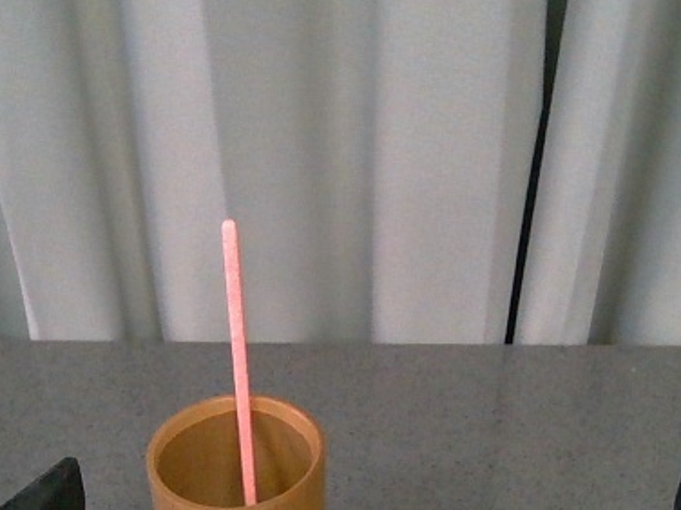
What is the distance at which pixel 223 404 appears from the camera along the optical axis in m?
0.355

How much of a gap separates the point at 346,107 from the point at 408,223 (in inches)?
4.15

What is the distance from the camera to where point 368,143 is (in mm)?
597

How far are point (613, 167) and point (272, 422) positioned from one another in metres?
0.371

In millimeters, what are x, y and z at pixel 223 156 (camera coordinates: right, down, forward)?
(-90, -75, 559)

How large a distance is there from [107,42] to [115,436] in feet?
1.000

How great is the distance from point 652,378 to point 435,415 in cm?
19.3

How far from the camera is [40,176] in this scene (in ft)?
1.879

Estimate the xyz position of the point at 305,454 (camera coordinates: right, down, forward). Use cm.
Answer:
(-1.7, 9.5, 33.5)

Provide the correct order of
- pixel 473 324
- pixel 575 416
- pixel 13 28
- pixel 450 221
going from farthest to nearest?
pixel 473 324, pixel 450 221, pixel 575 416, pixel 13 28

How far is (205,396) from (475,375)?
224 mm

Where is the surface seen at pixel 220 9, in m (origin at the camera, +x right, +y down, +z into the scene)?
(-0.084, -0.170, 0.512)

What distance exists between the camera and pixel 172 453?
1.083ft

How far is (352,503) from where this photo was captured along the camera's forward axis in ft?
1.529

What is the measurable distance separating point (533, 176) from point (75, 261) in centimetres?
39.5

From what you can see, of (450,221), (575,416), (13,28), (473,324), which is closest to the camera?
(13,28)

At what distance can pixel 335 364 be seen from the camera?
2.024ft

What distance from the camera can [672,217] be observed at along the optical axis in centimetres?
61.2

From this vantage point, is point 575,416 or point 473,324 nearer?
point 575,416

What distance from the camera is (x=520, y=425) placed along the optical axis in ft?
1.783

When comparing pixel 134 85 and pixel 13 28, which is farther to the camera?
pixel 134 85

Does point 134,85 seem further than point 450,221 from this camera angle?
No

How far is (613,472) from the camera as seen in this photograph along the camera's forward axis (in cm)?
49.7
